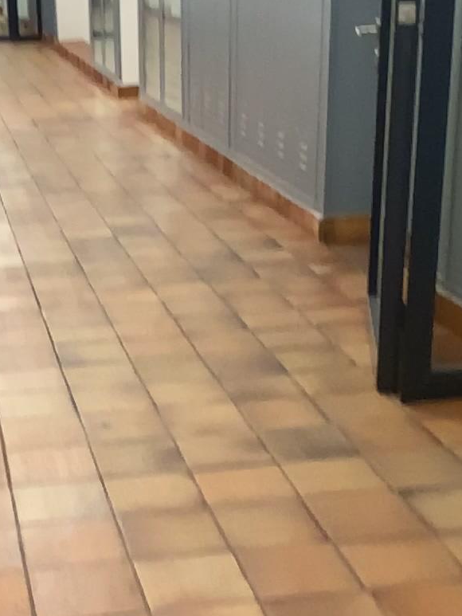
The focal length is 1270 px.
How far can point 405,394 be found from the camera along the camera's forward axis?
394 cm

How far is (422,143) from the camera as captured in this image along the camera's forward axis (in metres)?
3.73

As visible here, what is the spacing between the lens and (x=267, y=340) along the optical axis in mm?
4648

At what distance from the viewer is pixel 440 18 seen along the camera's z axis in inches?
144

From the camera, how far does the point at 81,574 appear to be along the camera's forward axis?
2.91 m

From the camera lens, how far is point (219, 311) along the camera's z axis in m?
4.98

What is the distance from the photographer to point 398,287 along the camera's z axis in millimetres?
3859

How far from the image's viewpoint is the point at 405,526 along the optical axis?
3.18 metres
